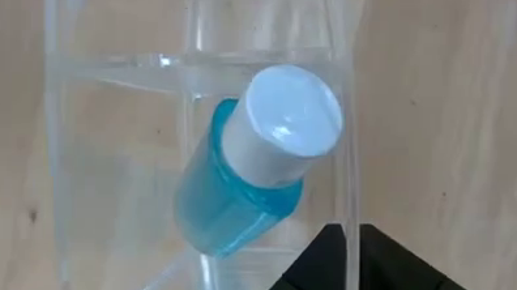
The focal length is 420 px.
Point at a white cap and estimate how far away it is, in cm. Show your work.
Position in the image: (282, 129)
Opposite edges: (235, 171), (323, 82)
Size in pixels = √((323 − 235)² + (171 − 82)²) = 125 px
Actual size ≈ 2.8 cm
Distance from the camera = focal length × actual size / size in pixels = 420 × 2.8 / 125 = 9.4 cm
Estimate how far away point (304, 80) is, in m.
0.090
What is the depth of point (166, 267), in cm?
20.6
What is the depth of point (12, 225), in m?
0.207
